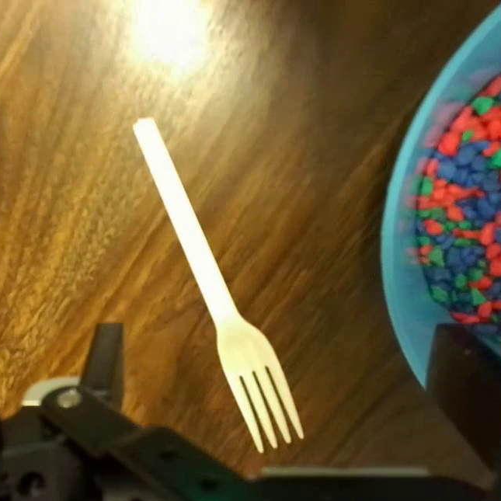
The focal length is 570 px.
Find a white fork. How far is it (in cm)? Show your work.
Position in the image: (248, 358)
Edge pixels: (153, 120), (271, 415)
Apparent size = sqrt((271 - 153)^2 + (415 - 120)^2) = 318 px
Actual size ≈ 14.4 cm
Distance = focal length * actual size / apparent size = 570 * 14.4 / 318 = 25.8 cm
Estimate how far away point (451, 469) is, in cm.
26.5
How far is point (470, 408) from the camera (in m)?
0.139
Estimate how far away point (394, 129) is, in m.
0.230
